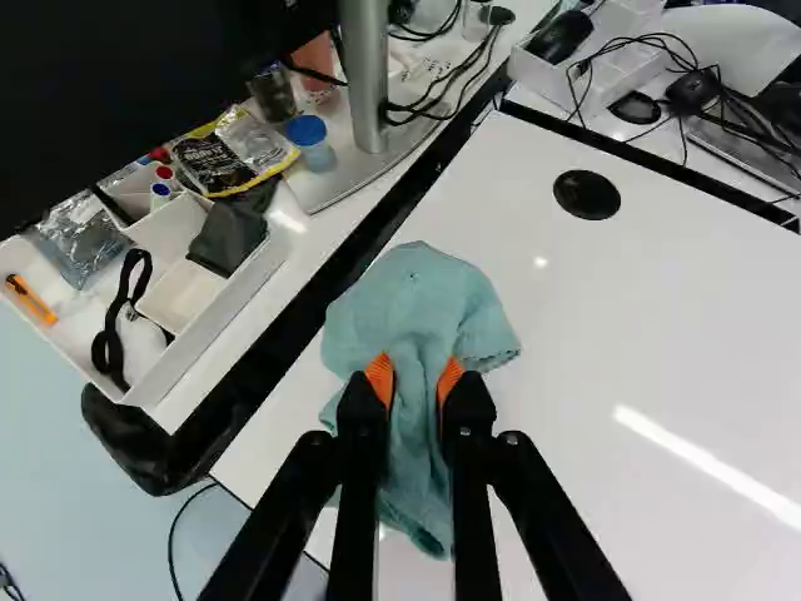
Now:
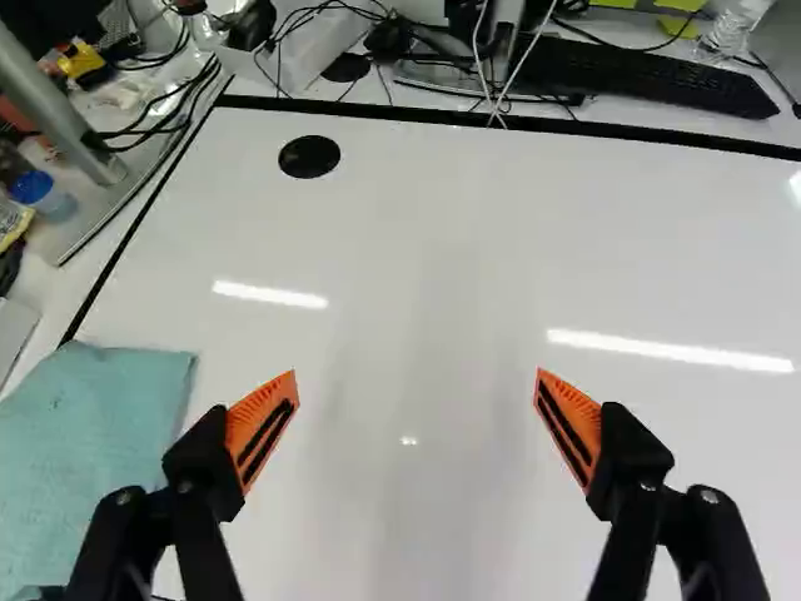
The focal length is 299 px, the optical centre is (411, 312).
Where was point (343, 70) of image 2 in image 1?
[629, 110]
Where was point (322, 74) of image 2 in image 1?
[608, 107]
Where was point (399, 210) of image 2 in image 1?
[685, 295]
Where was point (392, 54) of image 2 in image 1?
[692, 110]
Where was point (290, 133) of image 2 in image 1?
[569, 162]
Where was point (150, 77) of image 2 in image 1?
[415, 51]
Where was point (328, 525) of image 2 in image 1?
out of view
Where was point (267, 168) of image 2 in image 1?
[540, 193]
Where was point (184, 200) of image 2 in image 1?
[457, 201]
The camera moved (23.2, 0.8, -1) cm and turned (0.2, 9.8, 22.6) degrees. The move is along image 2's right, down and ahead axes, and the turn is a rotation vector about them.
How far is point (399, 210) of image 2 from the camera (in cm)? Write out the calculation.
Same point in image 1: (685, 295)
Lens distortion: small
Corrected for the turn = (685, 295) rotated by (-0.2, -9.8, -22.6) degrees = (581, 216)
Disparity in x = 581 - 399 = 182 px
Pixels from centre = 581 - 411 = 170 px
Depth = (focal length * move right - pixels from centre * move ahead) / disparity = (299 * 23.2 - 170 * (-1)) / 182 = (6936.8 - (-170)) / 182 = 7106.8 / 182 = 39.0 cm
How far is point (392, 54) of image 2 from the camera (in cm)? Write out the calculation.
Same point in image 1: (692, 110)
Lens distortion: too large to triangulate
Depth ~ 51.2 cm
